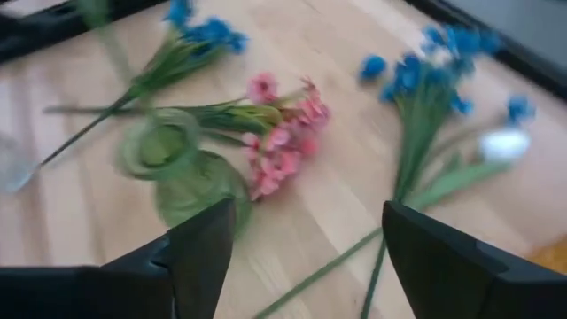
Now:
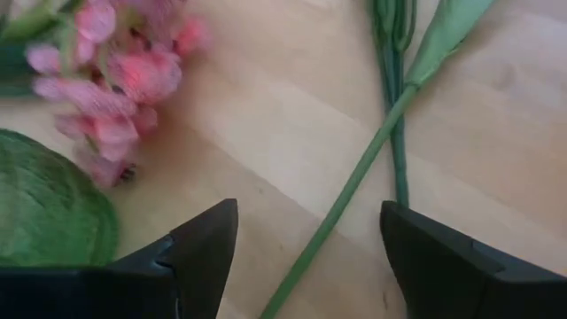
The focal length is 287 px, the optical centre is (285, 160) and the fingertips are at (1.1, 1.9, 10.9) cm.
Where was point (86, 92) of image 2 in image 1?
[266, 163]
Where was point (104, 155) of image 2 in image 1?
[261, 189]
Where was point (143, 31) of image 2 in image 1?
[293, 143]
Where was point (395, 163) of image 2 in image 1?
[381, 247]
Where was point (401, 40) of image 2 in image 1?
[408, 188]
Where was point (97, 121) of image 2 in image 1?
[265, 175]
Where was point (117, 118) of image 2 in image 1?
[274, 178]
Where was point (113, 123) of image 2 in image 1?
[272, 179]
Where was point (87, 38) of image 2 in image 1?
[273, 141]
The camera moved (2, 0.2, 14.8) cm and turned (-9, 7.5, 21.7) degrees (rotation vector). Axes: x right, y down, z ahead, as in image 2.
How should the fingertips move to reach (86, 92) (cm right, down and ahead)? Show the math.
In image 1: (266, 163)
Lens distortion: small
Corrected for the turn = (266, 163) rotated by (9, -7.5, -21.7) degrees = (222, 133)
Disparity in x = 222 - 86 = 136 px
Pixels from centre = 222 - 285 = -63 px
Depth = (focal length * move right - pixels from centre * move ahead) / disparity = (287 * 2 - (-63) * 14.8) / 136 = (574 - (-932.4)) / 136 = 1506.4 / 136 = 11.1 cm
Right of the camera = (x - centre x) * depth / focal length = (86 - 285) * 11.1 / 287 = -7.7 cm
Down from the camera = (y - centre y) * depth / focal length = (92 - 160) * 11.1 / 287 = -2.6 cm
From the fingertips = (right, down, depth) - fingertips = (-7.7, -2.6, 11.1) - (1.1, 1.9, 10.9) = (-8.8, -4.5, 0.2) cm
Between the fingers? no
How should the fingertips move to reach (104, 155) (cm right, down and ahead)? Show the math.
In image 1: (261, 189)
Lens distortion: small
Corrected for the turn = (261, 189) rotated by (9, -7.5, -21.7) degrees = (228, 159)
Disparity in x = 228 - 104 = 124 px
Pixels from centre = 228 - 285 = -57 px
Depth = (focal length * move right - pixels from centre * move ahead) / disparity = (287 * 2 - (-57) * 14.8) / 124 = (574 - (-843.6)) / 124 = 1417.6 / 124 = 11.4 cm
Right of the camera = (x - centre x) * depth / focal length = (104 - 285) * 11.4 / 287 = -7.2 cm
Down from the camera = (y - centre y) * depth / focal length = (155 - 160) * 11.4 / 287 = -0.2 cm
From the fingertips = (right, down, depth) - fingertips = (-7.2, -0.2, 11.4) - (1.1, 1.9, 10.9) = (-8.3, -2.1, 0.5) cm
Between the fingers? no
